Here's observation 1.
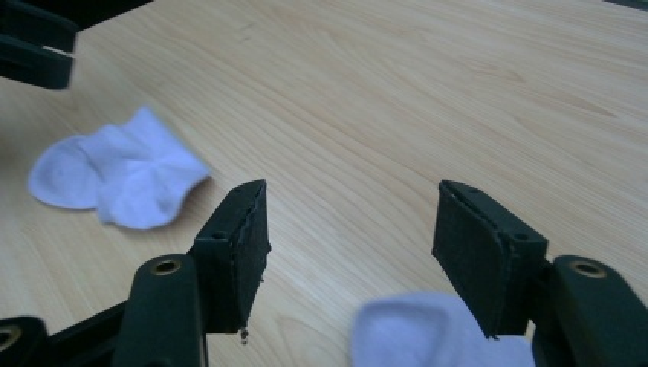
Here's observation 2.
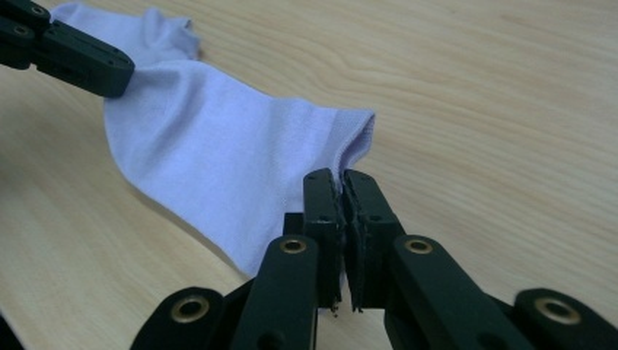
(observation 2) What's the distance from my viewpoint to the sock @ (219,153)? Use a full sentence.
The sock @ (219,153) appears at a camera distance of 17.6 cm.
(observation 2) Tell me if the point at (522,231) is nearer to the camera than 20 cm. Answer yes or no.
Yes
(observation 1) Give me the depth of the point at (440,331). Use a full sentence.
The distance from the camera to the point at (440,331) is 16.3 cm.
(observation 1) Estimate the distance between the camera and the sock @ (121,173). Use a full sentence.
The depth of the sock @ (121,173) is 23.0 cm.
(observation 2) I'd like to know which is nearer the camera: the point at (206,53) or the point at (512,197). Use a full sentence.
Looking at the point at (206,53) and the point at (512,197), the camera sits closer to the point at (512,197).
